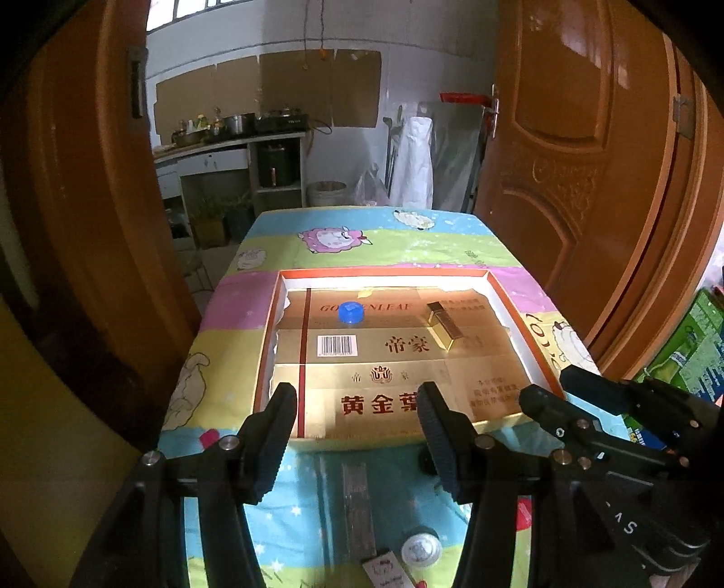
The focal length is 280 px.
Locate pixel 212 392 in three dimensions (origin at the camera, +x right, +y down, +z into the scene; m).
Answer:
(-0.148, 0.077, 0.246)

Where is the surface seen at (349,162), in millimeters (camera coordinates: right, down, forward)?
(-73, -1173, 1883)

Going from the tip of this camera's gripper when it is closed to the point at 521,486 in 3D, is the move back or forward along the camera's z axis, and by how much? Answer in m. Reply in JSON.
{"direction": "back", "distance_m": 0.069}

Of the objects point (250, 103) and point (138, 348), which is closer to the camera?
point (138, 348)

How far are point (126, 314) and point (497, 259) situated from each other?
56.7cm

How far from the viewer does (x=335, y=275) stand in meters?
0.362

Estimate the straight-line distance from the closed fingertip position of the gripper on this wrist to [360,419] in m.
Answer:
0.123

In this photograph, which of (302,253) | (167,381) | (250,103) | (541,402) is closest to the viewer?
(541,402)

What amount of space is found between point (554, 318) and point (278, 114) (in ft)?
5.689

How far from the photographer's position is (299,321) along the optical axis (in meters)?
0.319

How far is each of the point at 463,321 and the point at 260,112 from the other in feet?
6.933

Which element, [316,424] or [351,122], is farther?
[351,122]

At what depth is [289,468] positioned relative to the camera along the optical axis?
0.201 meters

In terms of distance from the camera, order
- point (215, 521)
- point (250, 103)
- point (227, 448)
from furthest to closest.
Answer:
point (250, 103) > point (227, 448) > point (215, 521)

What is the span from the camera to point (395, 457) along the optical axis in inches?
8.37

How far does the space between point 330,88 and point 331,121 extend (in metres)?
0.278

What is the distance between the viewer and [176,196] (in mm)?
1427

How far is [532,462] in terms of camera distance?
0.066 m

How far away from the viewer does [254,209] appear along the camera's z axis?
1650mm

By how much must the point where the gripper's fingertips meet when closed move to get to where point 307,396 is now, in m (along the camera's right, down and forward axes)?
(-0.048, 0.041, 0.121)

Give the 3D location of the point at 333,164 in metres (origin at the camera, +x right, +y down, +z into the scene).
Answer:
(-0.193, -1.147, 1.877)

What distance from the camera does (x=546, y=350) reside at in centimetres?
30.6

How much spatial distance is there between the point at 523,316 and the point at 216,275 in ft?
5.223

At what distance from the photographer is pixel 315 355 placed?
0.922ft

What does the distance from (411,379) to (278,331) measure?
154 mm

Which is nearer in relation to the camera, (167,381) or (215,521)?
(215,521)

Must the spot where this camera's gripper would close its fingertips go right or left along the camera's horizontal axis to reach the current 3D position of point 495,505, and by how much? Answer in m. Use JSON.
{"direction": "right", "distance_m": 0.034}
